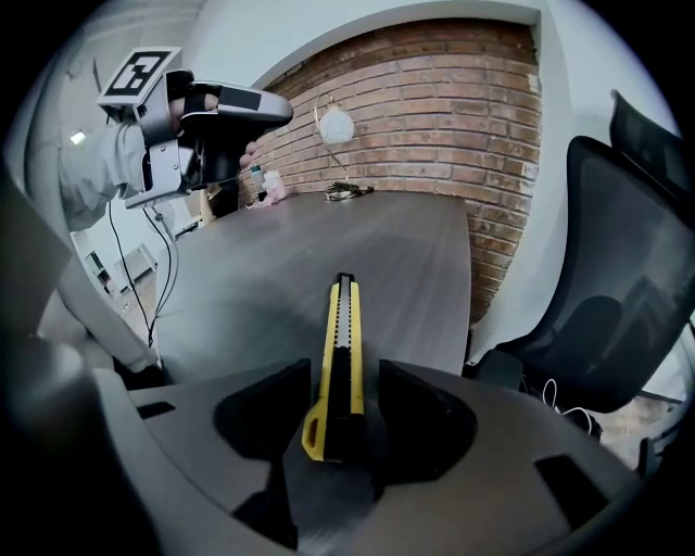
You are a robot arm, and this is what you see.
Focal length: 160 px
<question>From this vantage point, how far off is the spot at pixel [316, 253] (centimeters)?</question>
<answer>Approx. 25.4 centimeters.</answer>
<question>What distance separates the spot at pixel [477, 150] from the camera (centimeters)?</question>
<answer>Approx. 36.7 centimeters.</answer>
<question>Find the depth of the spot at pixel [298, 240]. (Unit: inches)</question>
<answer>Approx. 12.2 inches.</answer>
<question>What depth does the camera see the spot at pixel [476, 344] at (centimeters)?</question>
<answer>Approx. 64.6 centimeters.</answer>
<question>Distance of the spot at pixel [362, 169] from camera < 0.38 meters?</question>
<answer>No.</answer>
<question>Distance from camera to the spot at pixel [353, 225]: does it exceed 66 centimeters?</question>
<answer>No.</answer>
